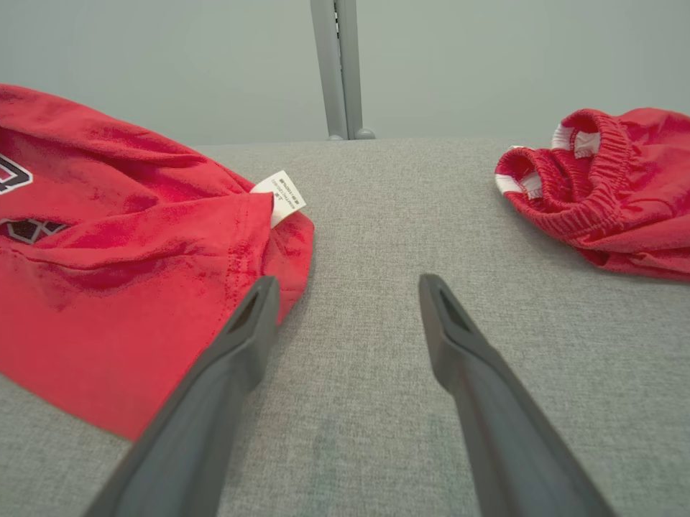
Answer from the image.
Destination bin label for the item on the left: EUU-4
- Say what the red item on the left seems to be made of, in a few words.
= Soft fabric
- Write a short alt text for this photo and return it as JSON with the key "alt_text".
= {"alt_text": "Two crumpled red items lie on a grey surface, seen between the two dark fingers of a gripper."}
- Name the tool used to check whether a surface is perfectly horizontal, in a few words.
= A spirit level
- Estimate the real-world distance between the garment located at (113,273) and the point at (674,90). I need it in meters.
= 0.829
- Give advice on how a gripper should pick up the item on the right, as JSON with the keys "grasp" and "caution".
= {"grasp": "Pinch a raised fold near the gathered opening and lift slowly", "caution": "It is soft and loosely bunched, so expect it to sag or unfold when lifted"}
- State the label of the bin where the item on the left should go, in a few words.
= EUU-4
